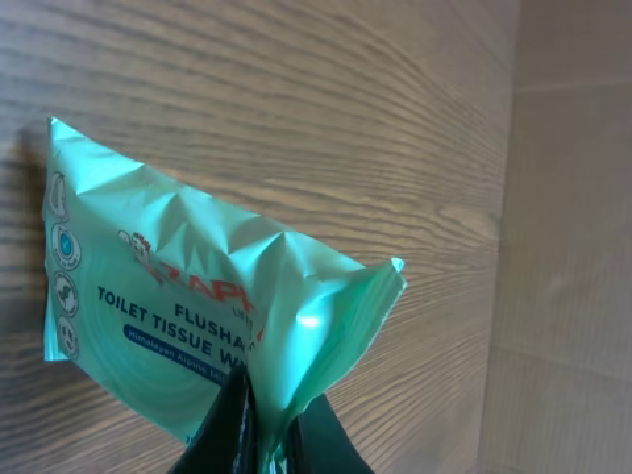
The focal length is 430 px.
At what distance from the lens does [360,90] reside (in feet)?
1.025

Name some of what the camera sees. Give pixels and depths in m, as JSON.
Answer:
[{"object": "tissue pack", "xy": [195, 316], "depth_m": 0.096}]

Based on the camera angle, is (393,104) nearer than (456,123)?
Yes

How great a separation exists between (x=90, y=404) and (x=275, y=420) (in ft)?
0.421

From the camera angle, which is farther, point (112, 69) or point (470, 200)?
point (470, 200)

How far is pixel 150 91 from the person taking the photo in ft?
0.571

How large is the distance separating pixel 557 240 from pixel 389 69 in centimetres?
43.1

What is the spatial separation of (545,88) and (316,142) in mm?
511

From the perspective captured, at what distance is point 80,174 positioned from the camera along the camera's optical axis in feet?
0.367

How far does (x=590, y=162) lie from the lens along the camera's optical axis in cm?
61.7

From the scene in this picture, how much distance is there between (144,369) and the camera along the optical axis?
4.25 inches

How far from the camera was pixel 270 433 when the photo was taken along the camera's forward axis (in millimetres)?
73

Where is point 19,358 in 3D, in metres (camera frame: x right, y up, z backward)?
(-0.105, -0.043, -0.140)

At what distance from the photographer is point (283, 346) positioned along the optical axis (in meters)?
0.075

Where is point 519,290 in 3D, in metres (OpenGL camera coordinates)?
(0.300, -0.079, -0.667)

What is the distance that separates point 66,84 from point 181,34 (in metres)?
0.060

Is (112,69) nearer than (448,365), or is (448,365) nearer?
(112,69)

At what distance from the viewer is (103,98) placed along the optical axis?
6.20 inches
